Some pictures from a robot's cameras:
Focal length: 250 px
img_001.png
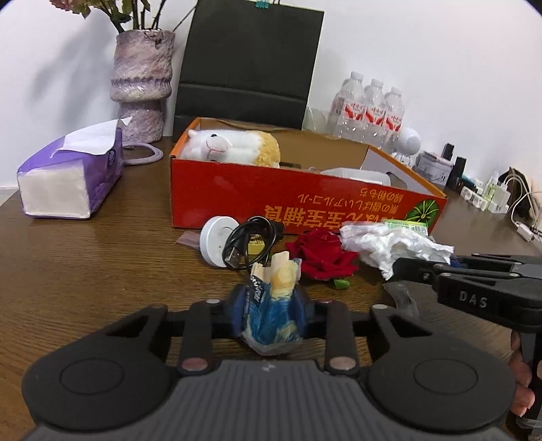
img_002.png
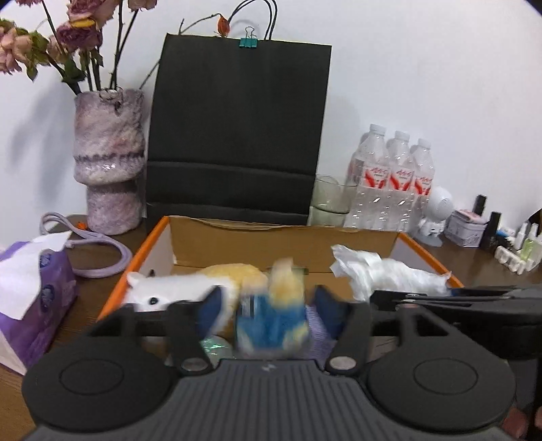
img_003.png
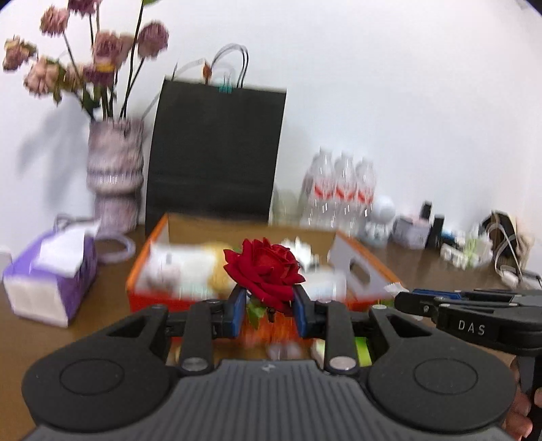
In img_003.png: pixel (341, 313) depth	9.1 cm
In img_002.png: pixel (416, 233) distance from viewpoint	53.0 cm
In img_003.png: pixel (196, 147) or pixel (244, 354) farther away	pixel (196, 147)
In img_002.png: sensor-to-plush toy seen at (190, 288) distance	16.7 cm
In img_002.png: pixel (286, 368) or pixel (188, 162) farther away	pixel (188, 162)
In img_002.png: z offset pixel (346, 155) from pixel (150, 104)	9.7 cm
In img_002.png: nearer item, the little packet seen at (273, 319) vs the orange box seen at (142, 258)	the little packet
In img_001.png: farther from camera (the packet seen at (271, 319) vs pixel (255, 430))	the packet seen at (271, 319)
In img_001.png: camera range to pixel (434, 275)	15.5 cm
